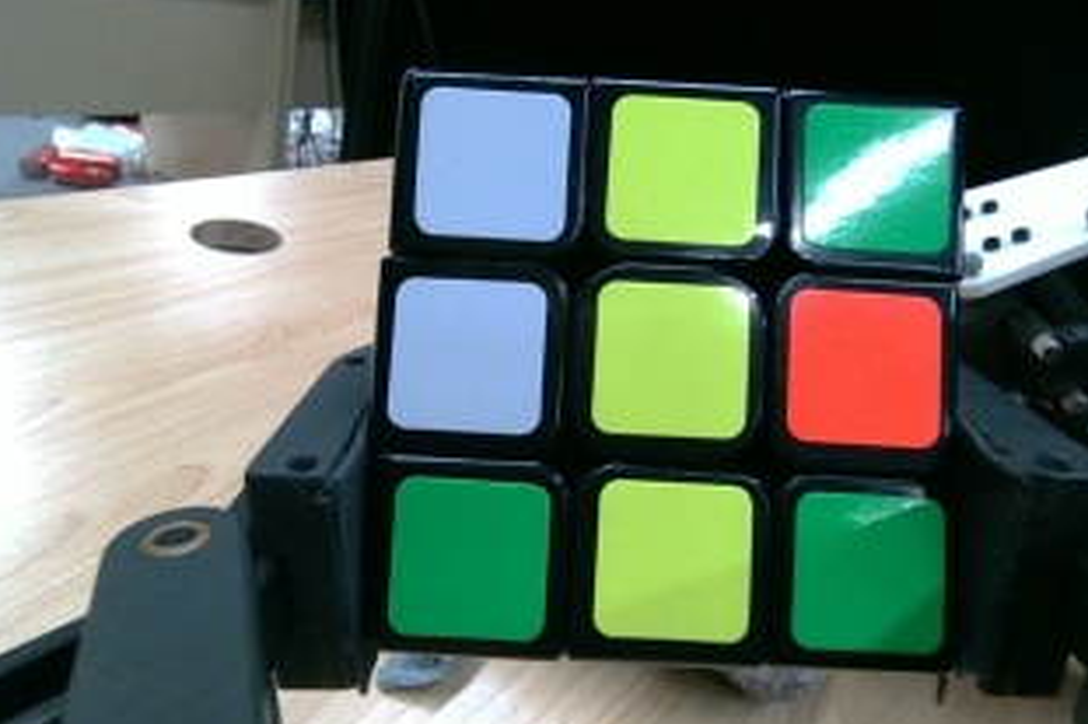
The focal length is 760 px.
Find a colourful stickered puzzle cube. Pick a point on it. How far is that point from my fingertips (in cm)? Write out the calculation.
Where the fingertips would meet: at (628, 424), depth ≈ 11.2 cm
Colourful stickered puzzle cube: at (659, 421), depth ≈ 8.3 cm
Forward = object depth - fingertip depth = 8.3 - 11.2 = -2.9 cm
Right of the fingertips ≈ 0.1 cm
Down from the fingertips ≈ -0.2 cm
Straight-line distance = sqrt(forward^2 + right^2 + down^2) = sqrt((-2.9)^2 + 0.1^2 + (-0.2)^2) = 2.9 cm
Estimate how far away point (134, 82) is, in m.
1.485
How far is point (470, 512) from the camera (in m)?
0.082
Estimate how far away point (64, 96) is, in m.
1.397
